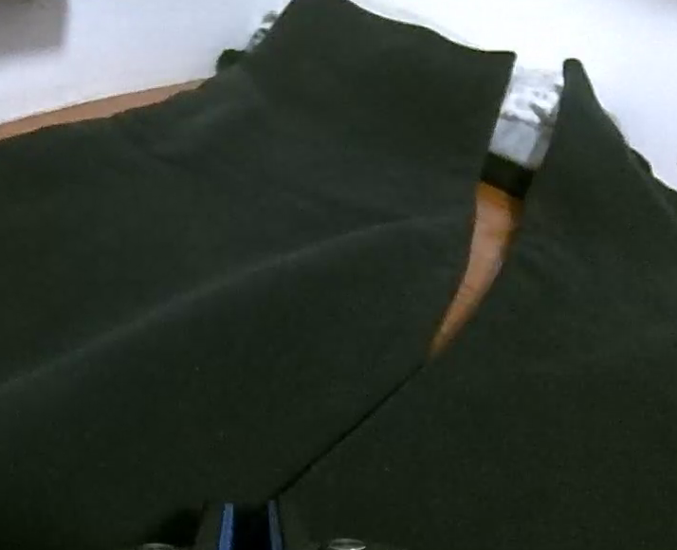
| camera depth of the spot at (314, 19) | 0.57m |
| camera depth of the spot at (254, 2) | 0.58m |
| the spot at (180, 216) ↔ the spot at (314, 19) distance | 0.32m |
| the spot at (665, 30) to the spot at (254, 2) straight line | 0.47m |
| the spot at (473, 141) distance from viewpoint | 0.49m |
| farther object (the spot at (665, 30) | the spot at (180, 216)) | The spot at (665, 30) |
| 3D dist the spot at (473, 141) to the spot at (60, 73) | 0.28m |
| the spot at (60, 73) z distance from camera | 0.39m |
